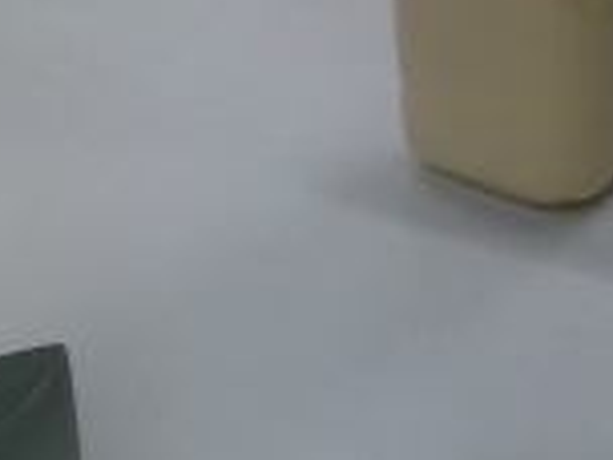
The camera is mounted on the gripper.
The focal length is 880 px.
Please give distance of the spot at pixel column 514, row 453 from the cup at column 546, row 18.

Around 12.8 cm.

Measure the spot at pixel column 34, row 445 to the spot at pixel column 582, row 66, straight line.

Around 22.7 cm.

What's the distance from my viewpoint to the cup at column 546, row 18?

Around 26.0 cm.

